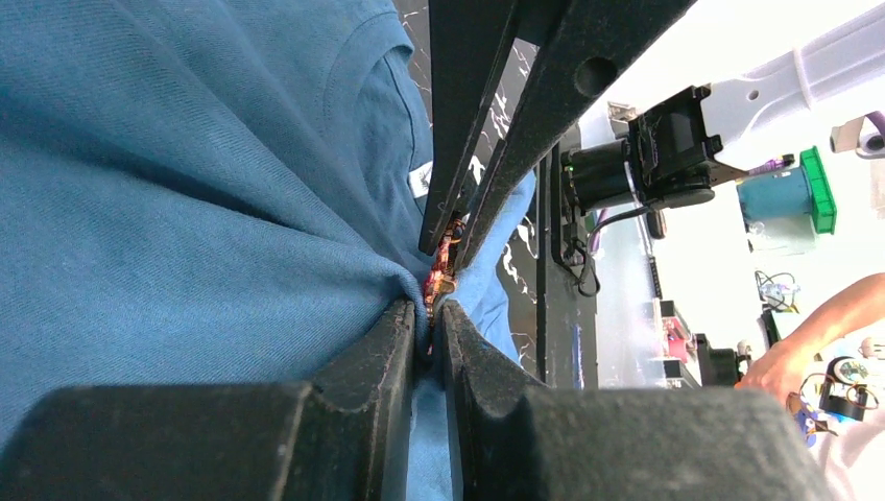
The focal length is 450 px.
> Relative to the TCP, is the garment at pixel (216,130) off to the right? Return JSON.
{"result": false}
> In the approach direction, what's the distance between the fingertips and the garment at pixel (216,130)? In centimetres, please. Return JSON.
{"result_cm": 2.2}
